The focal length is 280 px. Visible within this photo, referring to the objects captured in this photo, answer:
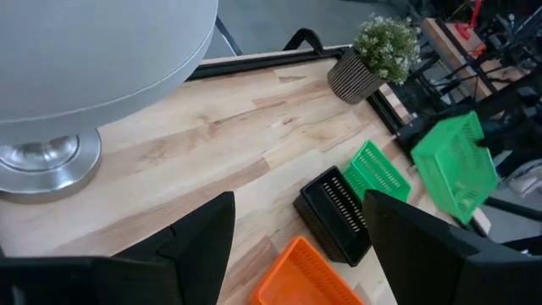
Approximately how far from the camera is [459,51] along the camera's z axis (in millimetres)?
1797

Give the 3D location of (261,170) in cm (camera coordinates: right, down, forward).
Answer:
(-2.3, 2.9, 51.6)

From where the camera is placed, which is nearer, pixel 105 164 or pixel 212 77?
pixel 105 164

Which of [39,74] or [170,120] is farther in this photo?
[170,120]

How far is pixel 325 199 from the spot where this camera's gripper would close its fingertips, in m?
0.464

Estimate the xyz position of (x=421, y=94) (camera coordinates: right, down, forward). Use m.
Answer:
(1.493, -0.615, 2.756)

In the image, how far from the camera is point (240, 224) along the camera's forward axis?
1.456 ft

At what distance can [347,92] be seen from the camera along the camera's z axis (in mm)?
760

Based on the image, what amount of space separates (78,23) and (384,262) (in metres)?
0.144

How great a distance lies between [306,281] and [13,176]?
406mm

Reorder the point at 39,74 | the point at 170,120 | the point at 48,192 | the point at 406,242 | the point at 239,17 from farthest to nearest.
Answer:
the point at 239,17 > the point at 170,120 > the point at 48,192 > the point at 39,74 > the point at 406,242

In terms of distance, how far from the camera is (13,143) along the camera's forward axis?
0.378 ft

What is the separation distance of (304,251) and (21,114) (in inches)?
14.82

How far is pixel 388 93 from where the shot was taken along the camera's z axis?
0.944m

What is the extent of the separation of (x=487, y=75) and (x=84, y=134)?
221.1 cm

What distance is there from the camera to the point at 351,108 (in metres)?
0.790

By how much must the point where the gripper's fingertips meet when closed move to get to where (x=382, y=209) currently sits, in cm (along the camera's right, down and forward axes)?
(2.5, -0.1, -2.1)

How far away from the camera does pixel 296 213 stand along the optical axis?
0.514 meters

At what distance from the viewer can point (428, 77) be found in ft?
9.662

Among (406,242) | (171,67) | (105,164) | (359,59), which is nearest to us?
(406,242)

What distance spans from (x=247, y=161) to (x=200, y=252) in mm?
439

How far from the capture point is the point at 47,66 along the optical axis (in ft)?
0.347

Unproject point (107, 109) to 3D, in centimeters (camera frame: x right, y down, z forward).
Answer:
(-7.9, -2.2, 13.0)

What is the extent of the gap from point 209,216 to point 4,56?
0.095 meters

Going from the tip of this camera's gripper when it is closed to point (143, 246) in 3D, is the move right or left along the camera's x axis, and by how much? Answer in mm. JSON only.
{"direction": "left", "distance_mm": 40}

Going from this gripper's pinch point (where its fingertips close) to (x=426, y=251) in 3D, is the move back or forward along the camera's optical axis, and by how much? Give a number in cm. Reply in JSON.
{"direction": "back", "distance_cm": 4.2}

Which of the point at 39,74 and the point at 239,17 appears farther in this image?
the point at 239,17
